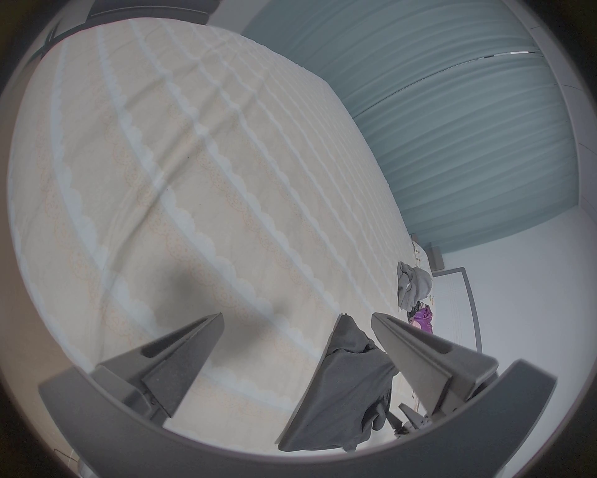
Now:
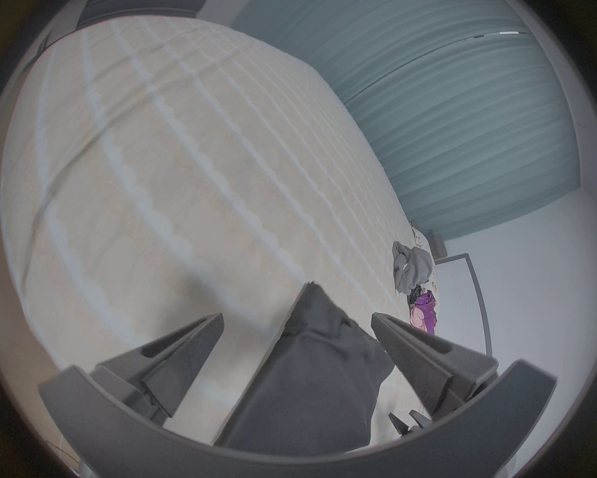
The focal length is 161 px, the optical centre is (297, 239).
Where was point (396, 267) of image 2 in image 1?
[400, 286]
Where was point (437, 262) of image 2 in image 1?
[434, 275]
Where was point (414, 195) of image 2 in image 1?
[416, 210]
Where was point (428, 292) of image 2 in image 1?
[426, 307]
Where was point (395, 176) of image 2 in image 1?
[399, 191]
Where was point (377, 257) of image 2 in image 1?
[385, 280]
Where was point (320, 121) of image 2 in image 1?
[341, 151]
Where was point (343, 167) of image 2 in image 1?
[360, 198]
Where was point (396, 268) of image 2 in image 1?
[400, 287]
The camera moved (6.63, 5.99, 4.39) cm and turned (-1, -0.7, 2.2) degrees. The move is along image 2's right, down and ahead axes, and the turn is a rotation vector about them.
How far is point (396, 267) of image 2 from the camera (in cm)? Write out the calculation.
Same point in image 1: (400, 286)
Lens distortion: too large to triangulate
Depth: about 49.0 cm
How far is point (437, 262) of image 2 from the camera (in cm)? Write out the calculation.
Same point in image 1: (434, 275)
Lens distortion: too large to triangulate
Depth: about 124.1 cm
